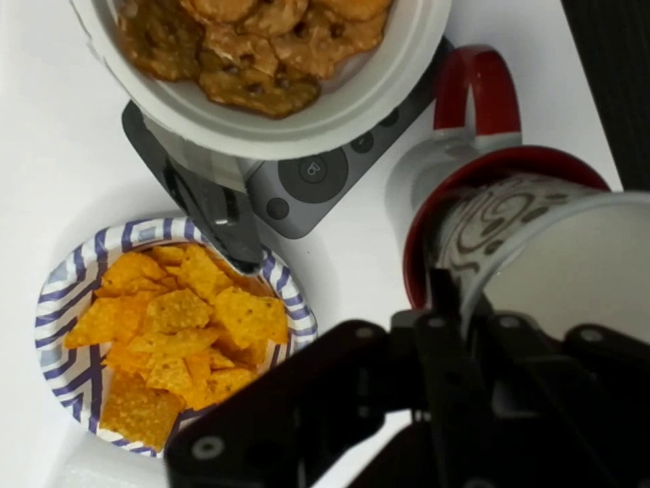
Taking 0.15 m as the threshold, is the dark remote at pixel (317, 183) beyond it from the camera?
yes
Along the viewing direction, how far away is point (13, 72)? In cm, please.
26.2 cm
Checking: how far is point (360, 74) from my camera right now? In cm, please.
24.3 cm
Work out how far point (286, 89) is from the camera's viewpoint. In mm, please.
246 mm
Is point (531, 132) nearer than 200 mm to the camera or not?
no
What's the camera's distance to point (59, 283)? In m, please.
0.265 m
